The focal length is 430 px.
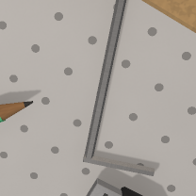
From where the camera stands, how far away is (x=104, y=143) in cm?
19.0

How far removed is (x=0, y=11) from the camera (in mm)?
167

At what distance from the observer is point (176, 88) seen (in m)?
0.180

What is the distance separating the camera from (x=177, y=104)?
0.599 feet

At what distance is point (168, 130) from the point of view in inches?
7.37

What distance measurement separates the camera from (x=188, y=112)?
18.4cm
